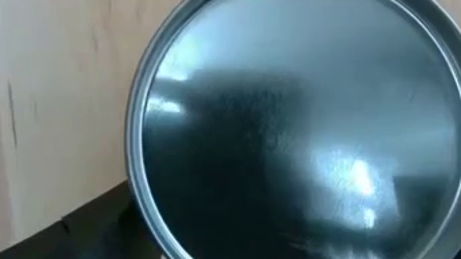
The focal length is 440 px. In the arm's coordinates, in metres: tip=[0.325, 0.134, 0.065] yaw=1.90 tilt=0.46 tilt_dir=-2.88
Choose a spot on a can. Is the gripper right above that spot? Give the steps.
Can: pixel (310, 134)
Where the gripper would land: (305, 189)
Offset right in the picture ≈ -0.002 m
Offset up in the picture ≈ 0.012 m
Picture right, in the arm's axes = (cos(yaw), sin(yaw)) = (cos(1.90), sin(1.90)) = (-0.323, 0.946)
Picture up, in the arm's axes = (-sin(yaw), cos(yaw)) = (-0.946, -0.323)
Move = offset right × picture right + offset up × picture up = -0.002 × (-0.323, 0.946) + 0.012 × (-0.946, -0.323) = (-0.011, -0.006) m
Goal = tip + move = (0.325, 0.134) + (-0.011, -0.006) = (0.314, 0.128) m
Length of the move = √((-0.011)² + (-0.006)²) = 0.013 m
Lined up (within 0.02 m)? 0.013 < 0.02, so yes
